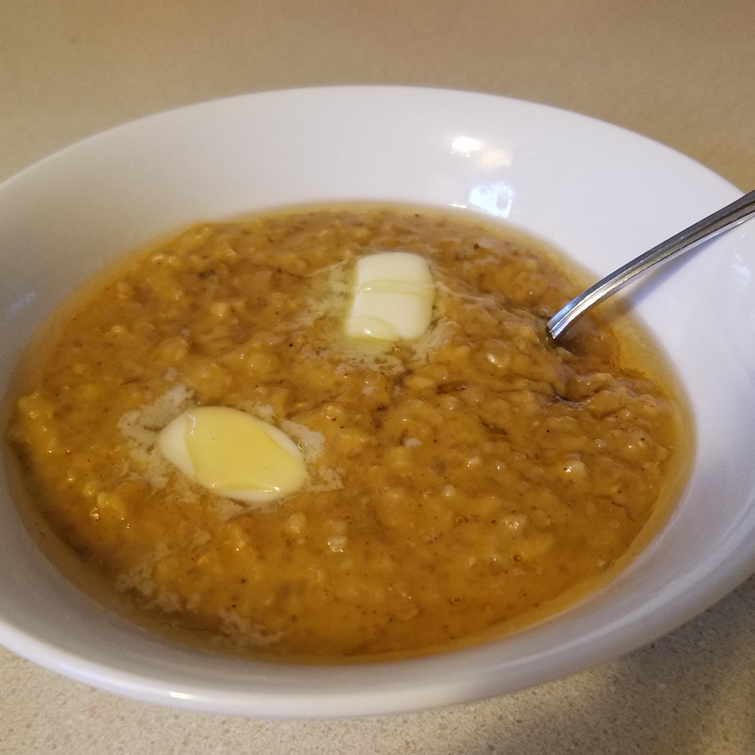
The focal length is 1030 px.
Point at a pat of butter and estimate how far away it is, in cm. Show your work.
Position in the image: (233, 454)
Edge pixels: (162, 430), (306, 479)
Size in the image = sqrt((306 - 162)^2 + (479 - 430)^2) = 152 px
Physical size ≈ 3.2 cm
Distance from the camera = focal length * physical size / size in the image = 1030 * 3.2 / 152 = 21.7 cm
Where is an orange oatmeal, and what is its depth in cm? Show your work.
Position in the image: (374, 428)
Edge pixels: (6, 428), (685, 450)
Size in the image = sqrt((685 - 6)^2 + (450 - 428)^2) = 679 px
Physical size ≈ 14.5 cm
Distance from the camera = focal length * physical size / size in the image = 1030 * 14.5 / 679 = 22.0 cm
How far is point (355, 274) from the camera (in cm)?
26.3
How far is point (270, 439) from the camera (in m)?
0.218
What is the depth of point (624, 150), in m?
0.256
